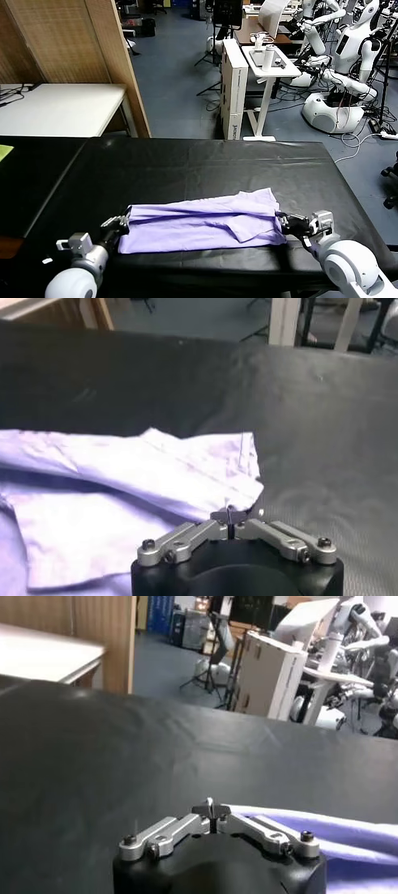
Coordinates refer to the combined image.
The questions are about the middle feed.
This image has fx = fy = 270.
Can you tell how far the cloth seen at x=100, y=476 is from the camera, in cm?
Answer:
Approximately 27.7 centimetres.
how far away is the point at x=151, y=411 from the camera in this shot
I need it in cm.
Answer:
Approximately 39.4 centimetres.
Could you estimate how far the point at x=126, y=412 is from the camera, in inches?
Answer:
Approximately 15.6 inches.
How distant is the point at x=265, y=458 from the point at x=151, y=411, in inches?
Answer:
Approximately 7.1 inches.
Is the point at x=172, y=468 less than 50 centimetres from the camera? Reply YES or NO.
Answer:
YES.
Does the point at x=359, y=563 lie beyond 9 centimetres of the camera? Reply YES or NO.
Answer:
YES.
